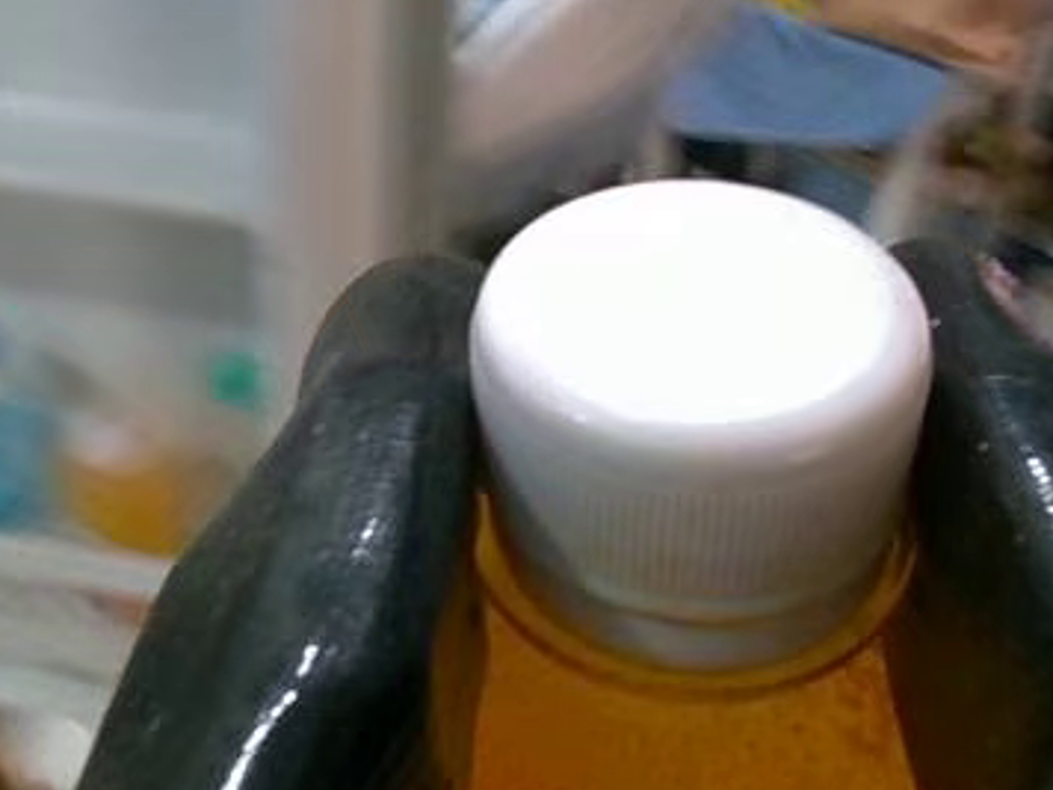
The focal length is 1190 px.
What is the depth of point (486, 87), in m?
0.636
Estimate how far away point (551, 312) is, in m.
0.073
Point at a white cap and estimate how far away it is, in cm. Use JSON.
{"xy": [699, 374], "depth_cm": 6.8}
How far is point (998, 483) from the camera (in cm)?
6.6
